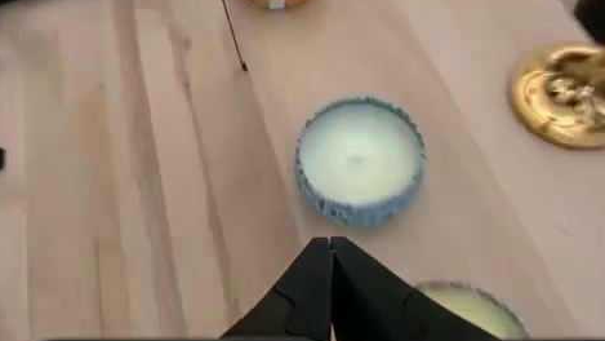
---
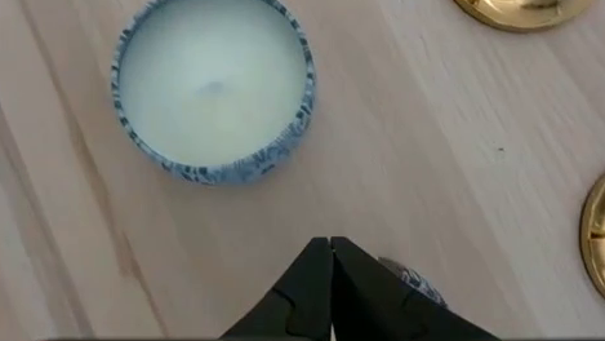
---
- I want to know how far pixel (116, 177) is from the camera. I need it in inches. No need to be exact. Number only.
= 12
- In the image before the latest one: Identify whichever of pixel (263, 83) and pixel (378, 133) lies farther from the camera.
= pixel (263, 83)
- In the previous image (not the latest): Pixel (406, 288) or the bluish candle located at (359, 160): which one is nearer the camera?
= pixel (406, 288)
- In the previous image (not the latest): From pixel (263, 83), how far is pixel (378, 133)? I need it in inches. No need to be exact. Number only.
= 4
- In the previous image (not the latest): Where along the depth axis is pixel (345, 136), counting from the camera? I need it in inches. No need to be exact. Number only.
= 8
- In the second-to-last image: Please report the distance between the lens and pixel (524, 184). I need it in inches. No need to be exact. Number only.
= 9
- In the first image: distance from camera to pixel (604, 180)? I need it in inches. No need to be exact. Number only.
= 9
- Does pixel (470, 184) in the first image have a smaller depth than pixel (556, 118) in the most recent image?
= No.
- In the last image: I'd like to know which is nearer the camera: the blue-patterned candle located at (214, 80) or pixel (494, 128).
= blue-patterned candle located at (214, 80)
